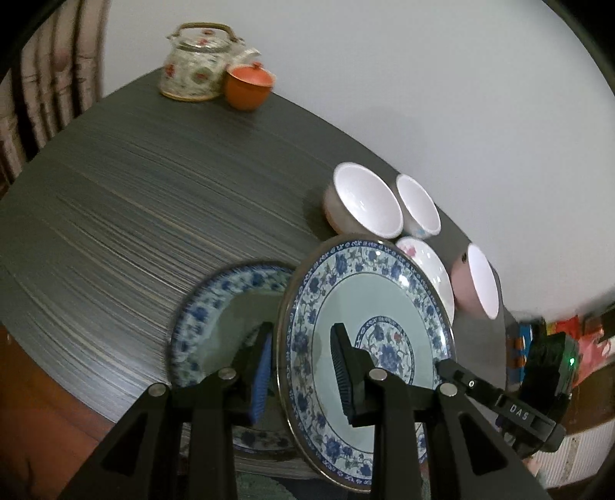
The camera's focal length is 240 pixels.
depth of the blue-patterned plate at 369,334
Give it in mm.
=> Approximately 175 millimeters.
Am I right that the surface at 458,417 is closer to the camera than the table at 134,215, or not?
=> Yes.
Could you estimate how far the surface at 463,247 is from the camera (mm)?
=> Approximately 541 millimeters.
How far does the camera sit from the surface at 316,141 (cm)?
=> Approximately 39.6 centimeters.
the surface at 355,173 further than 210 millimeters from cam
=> Yes.
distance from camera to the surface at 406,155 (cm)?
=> Approximately 46.7 centimeters.
